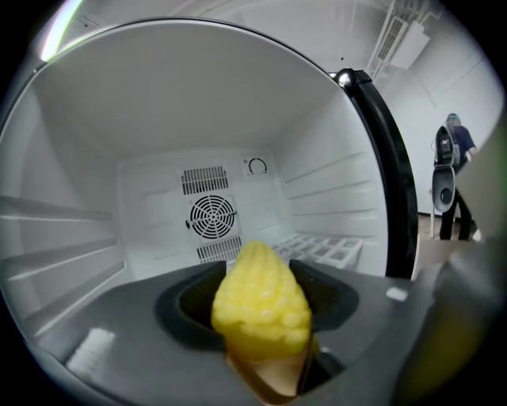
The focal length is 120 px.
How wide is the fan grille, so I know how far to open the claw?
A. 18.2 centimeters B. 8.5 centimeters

B

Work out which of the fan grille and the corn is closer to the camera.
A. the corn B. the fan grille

A

